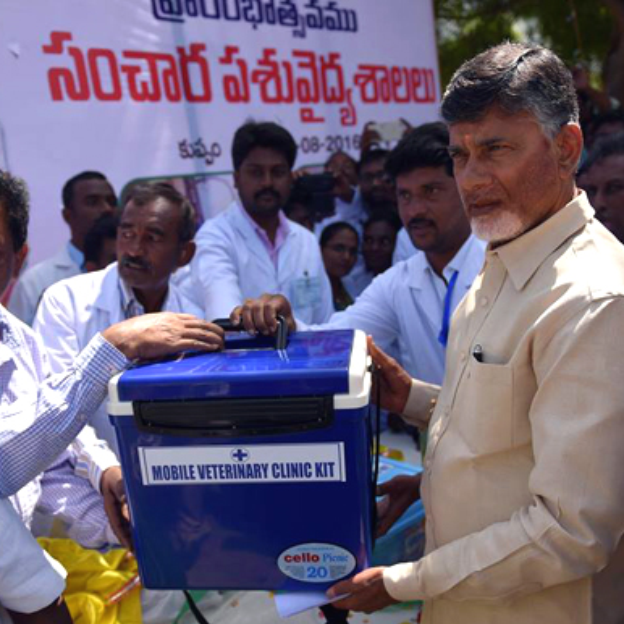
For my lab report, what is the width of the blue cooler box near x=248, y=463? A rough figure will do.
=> Close to 34 cm.
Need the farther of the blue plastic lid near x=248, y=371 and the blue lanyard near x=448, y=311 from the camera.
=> The blue lanyard lies farther out.
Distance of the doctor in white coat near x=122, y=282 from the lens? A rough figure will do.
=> It's 230 cm away.
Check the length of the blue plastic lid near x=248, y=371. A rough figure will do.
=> Estimated 29 cm.
